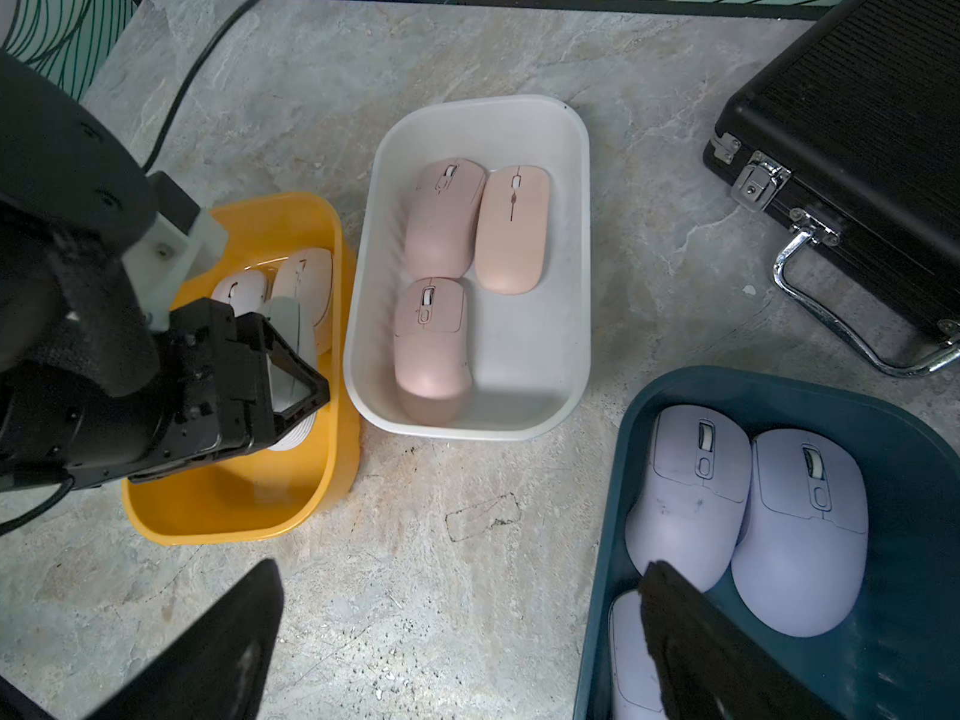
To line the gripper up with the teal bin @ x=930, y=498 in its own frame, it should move 24.9 centimeters right and 6.8 centimeters down.
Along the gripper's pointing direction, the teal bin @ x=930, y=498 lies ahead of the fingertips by 9.8 centimeters.
